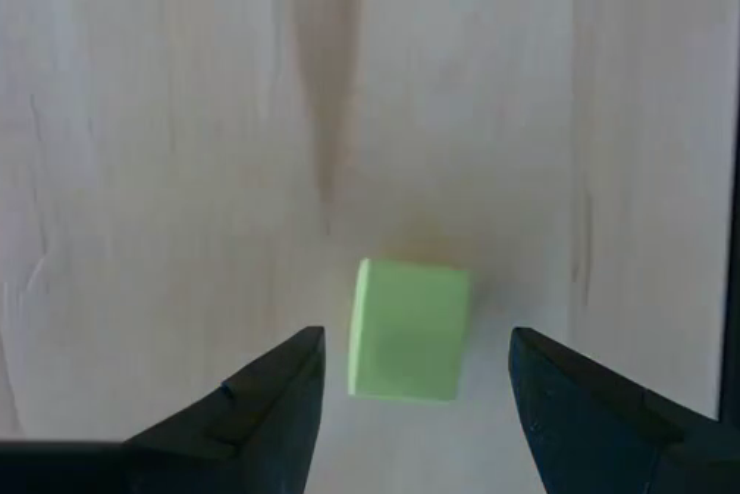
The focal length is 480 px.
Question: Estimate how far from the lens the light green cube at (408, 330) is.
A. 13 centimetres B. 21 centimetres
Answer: A

